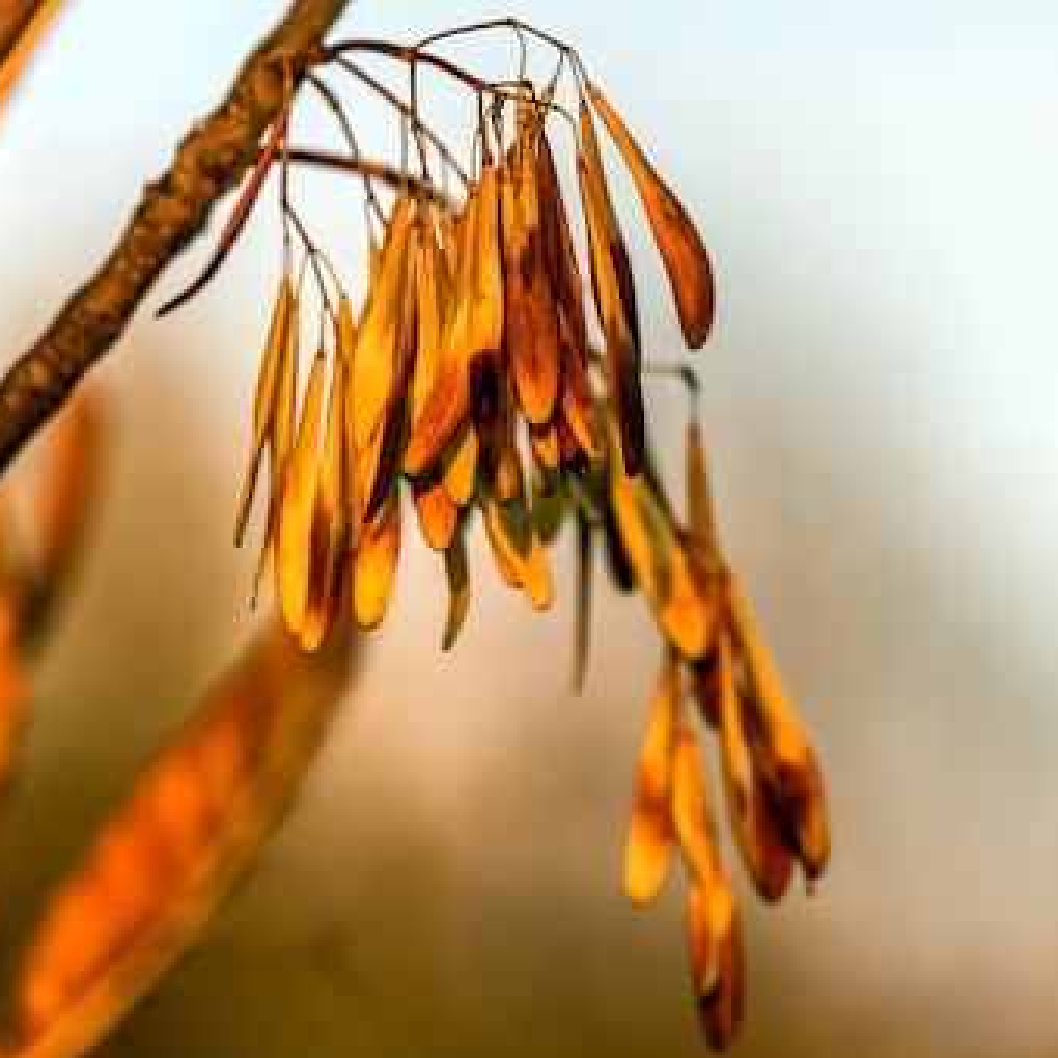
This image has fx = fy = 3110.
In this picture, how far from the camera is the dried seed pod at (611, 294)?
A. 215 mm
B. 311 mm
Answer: B.
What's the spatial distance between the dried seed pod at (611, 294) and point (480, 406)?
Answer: 18 mm
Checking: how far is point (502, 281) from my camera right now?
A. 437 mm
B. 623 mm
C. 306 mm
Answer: C.
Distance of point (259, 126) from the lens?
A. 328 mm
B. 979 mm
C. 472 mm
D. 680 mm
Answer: A.
